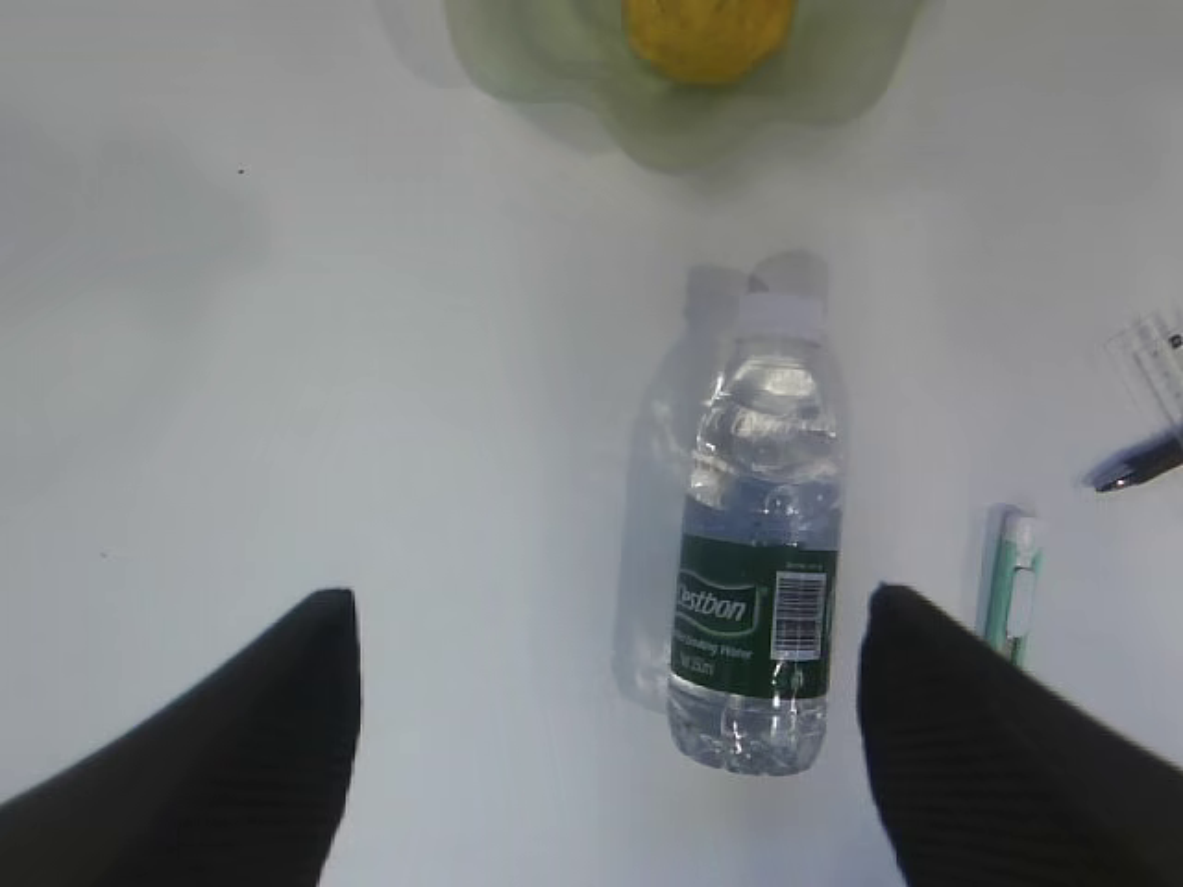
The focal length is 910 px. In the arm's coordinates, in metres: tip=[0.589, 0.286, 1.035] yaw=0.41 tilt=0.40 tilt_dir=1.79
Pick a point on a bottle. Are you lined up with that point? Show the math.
Bottle: pixel (762, 518)
Spot straight below the gripper: (550, 507)
Gap right in the image ≈ 0.074 m
Gap up in the image ≈ 0.000 m
Image right, in the arm's axes = (cos(yaw), sin(yaw)) = (cos(0.41), sin(0.41)) = (0.917, 0.399)
Image up, in the arm's axes = (-sin(yaw), cos(yaw)) = (-0.399, 0.917)
Move = gap right * image right + gap up * image up = 0.074 * (0.917, 0.399) + 0.000 * (-0.399, 0.917) = (0.068, 0.030) m
Target = tip + move = (0.589, 0.286) + (0.068, 0.030) = (0.657, 0.316) m
Length of the move = sqrt(0.068^2 + 0.030^2) = 0.074 m
Lined up (within 0.02 m)? 0.074 >= 0.02, so no
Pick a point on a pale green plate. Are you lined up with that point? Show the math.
Pale green plate: pixel (527, 50)
Spot straight below the gripper: (550, 507)
Gap right in the image ≈ -0.011 m
Gap up in the image ≈ 0.188 m
Image right, in the arm's axes = (cos(yaw), sin(yaw)) = (cos(0.41), sin(0.41)) = (0.917, 0.399)
Image up, in the arm's axes = (-sin(yaw), cos(yaw)) = (-0.399, 0.917)
Move = gap right * image right + gap up * image up = -0.011 * (0.917, 0.399) + 0.188 * (-0.399, 0.917) = (-0.085, 0.168) m
Target = tip + move = (0.589, 0.286) + (-0.085, 0.168) = (0.504, 0.454) m
Length of the move = sqrt((-0.085)^2 + 0.168^2) = 0.188 m
Lined up (within 0.02 m)? 0.188 >= 0.02, so no
